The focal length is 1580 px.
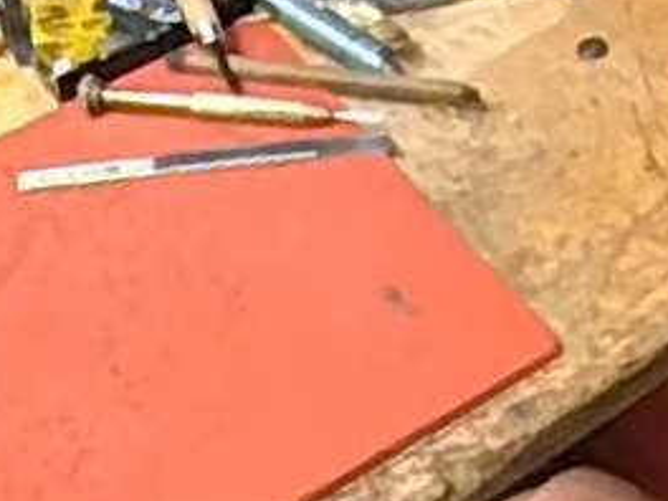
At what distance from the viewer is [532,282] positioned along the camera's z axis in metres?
0.490

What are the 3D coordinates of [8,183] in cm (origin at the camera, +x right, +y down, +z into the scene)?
(-11.1, -2.3, 55.1)

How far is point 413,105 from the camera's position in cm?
54.7

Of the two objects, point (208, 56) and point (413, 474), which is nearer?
point (413, 474)

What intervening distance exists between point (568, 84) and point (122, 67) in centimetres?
15.9

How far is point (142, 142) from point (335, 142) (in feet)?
0.218

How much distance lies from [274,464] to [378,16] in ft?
0.607

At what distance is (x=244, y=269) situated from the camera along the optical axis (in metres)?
0.506

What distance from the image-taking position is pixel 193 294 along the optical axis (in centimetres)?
50.4

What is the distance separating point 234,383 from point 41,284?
8.1 centimetres

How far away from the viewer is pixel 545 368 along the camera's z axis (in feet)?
1.534

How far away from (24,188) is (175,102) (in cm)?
5.9

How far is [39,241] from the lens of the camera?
0.531 meters

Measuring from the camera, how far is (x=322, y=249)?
506 mm

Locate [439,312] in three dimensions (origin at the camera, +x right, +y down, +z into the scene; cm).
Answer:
(3.2, 1.9, 48.5)

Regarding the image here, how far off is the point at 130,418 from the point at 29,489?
0.034 meters

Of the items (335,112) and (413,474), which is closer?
(413,474)

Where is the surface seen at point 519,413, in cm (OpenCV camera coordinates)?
(5.4, 4.7, 46.0)

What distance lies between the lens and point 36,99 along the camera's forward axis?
58.6 centimetres

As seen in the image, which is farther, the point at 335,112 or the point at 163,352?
the point at 335,112

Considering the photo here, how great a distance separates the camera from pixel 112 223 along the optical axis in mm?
531
